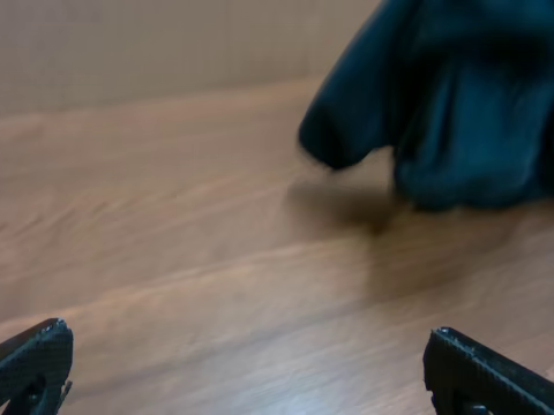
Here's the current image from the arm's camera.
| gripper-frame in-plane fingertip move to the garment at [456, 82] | Right by 15.3cm, up by 3.5cm |
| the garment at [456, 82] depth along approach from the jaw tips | 22.0cm |
